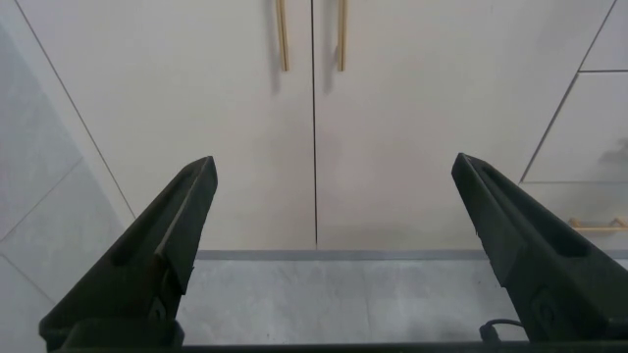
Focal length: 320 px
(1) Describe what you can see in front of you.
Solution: You are facing a closed cupboard with tall doors, standing on a tiled floor, with what look like drawers to the right. Your gripper's two fingers reach in from the lower left and lower right, with nothing held between them. A bit of dark cable shows near the bottom right.
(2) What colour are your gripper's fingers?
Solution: Your gripper's fingers are black.
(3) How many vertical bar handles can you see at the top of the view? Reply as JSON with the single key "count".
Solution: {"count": 2}
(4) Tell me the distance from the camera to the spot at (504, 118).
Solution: ~53.8 cm
